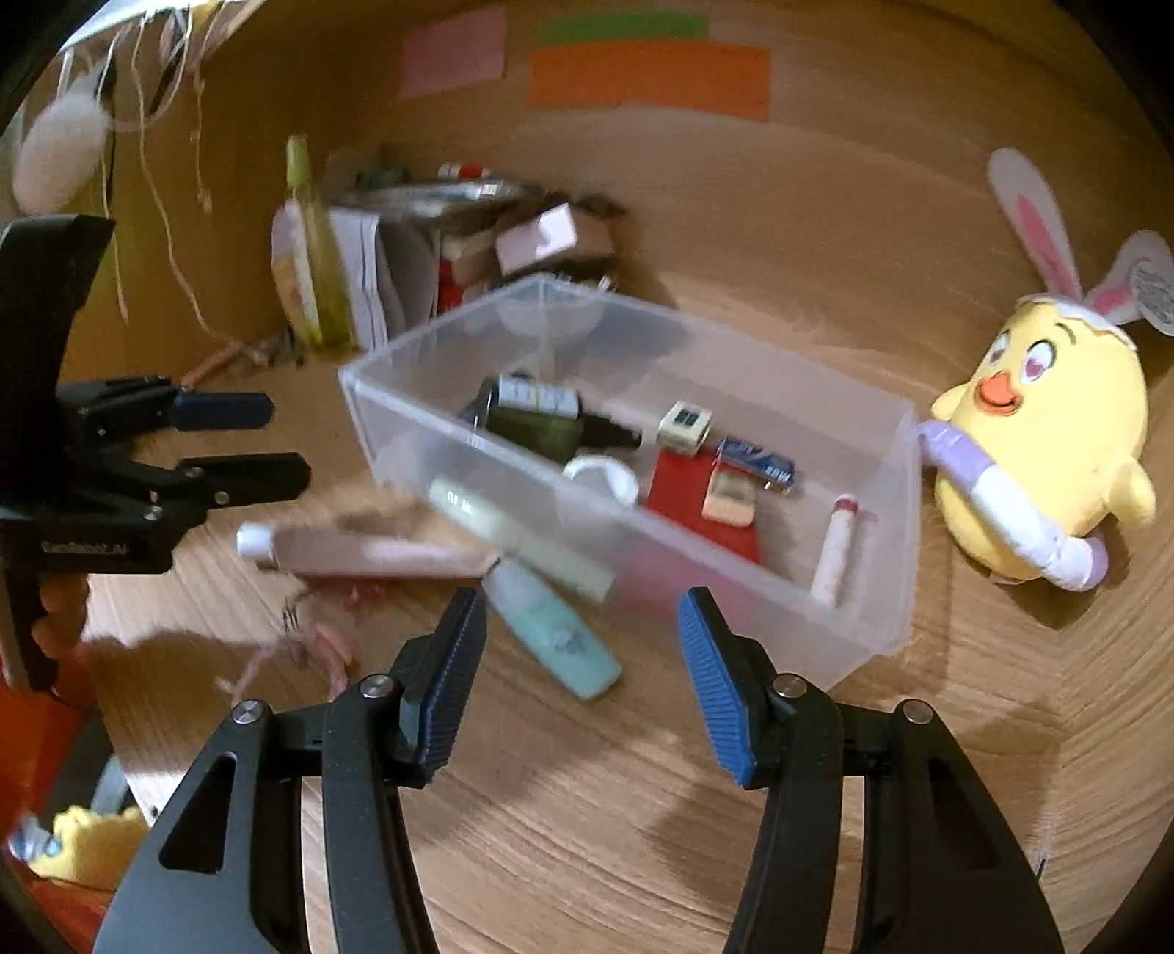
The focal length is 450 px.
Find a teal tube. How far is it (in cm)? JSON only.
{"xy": [551, 632], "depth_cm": 17.5}
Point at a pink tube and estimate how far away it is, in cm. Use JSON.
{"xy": [367, 551], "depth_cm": 19.8}
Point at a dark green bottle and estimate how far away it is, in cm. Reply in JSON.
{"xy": [536, 426], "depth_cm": 22.3}
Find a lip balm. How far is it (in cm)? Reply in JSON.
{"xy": [837, 544], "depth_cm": 20.5}
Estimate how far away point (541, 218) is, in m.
0.303
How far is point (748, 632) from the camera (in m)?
0.140
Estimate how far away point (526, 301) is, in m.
0.287
